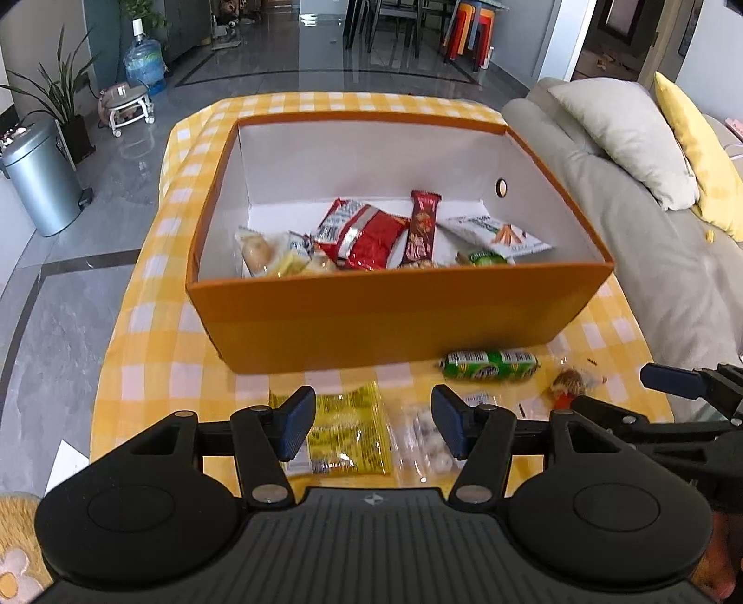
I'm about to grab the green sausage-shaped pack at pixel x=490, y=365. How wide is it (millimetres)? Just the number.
23

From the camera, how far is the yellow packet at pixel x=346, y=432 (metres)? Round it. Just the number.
0.23

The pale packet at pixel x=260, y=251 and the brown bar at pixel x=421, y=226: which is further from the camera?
brown bar

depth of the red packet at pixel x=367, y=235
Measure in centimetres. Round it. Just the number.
31

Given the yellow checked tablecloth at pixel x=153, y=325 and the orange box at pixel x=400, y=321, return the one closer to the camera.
orange box

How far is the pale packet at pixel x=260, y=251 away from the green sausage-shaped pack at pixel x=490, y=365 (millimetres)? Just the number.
201

